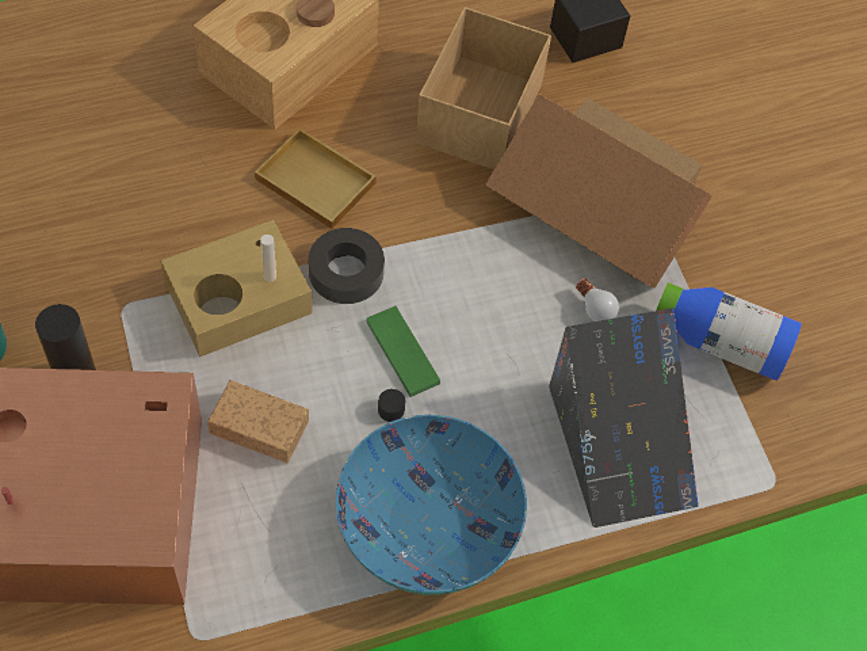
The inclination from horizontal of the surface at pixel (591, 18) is 2°.
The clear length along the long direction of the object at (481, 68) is 10.4 centimeters.
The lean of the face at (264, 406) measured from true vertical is 90°.
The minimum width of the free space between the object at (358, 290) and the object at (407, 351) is 1.9 centimeters.
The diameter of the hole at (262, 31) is 4.6 centimeters.
